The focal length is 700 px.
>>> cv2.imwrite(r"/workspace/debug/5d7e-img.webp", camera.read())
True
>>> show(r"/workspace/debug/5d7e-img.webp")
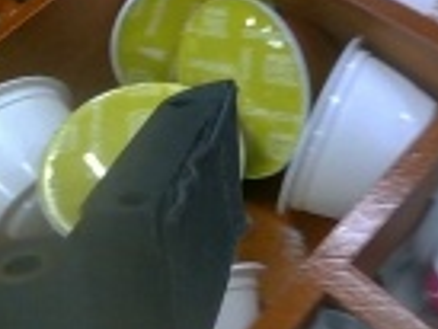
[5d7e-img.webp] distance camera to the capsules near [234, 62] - 0.199m
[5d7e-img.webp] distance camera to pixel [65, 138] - 0.201m
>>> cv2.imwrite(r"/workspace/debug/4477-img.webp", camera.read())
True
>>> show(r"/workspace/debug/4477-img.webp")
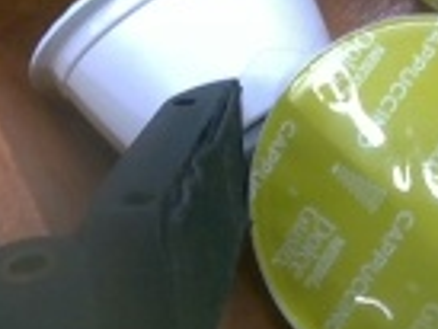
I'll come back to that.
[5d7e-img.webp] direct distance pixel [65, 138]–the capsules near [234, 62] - 0.050m
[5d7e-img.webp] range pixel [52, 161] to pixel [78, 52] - 0.054m
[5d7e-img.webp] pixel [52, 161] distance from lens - 0.197m
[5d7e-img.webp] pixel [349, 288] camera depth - 0.144m
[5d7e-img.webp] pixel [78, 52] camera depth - 0.238m
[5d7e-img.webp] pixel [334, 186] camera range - 0.171m
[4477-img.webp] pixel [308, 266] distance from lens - 0.088m
